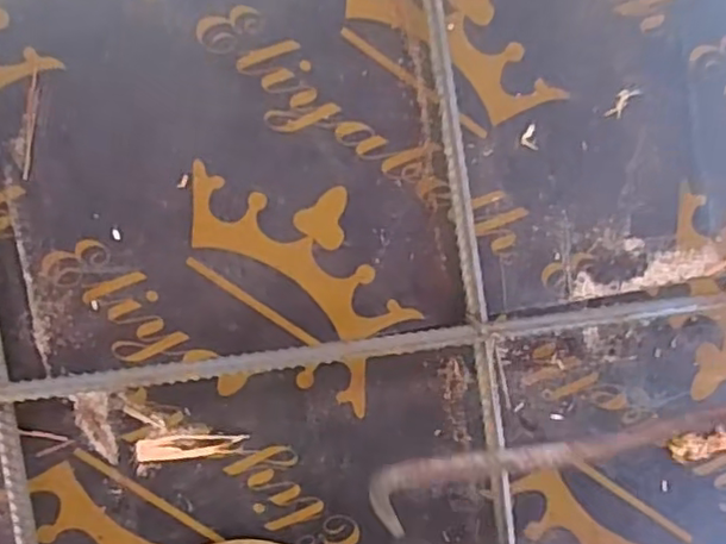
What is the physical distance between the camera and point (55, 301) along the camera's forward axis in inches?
18.73

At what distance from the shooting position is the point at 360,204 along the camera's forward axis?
487 millimetres

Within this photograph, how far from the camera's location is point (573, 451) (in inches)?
12.25

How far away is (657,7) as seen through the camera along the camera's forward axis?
1.656ft

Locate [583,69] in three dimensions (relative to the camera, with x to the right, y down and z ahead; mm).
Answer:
(148, -134, 505)

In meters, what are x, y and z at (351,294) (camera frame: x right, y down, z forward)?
(-0.007, 0.016, 0.485)

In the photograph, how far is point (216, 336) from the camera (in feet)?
1.569

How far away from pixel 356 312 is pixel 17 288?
21.6cm

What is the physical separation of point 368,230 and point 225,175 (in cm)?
9.8

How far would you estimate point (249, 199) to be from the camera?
1.578ft

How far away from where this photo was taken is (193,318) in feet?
1.570

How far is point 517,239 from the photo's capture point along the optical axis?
1.643ft

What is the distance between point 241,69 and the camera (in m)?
0.481

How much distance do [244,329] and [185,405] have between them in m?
0.065

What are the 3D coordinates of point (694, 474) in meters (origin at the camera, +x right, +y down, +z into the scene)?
(0.234, 0.143, 0.511)

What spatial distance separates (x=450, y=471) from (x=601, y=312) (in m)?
0.222

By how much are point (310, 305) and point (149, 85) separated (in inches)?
6.72

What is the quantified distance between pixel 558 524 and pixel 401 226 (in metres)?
0.233
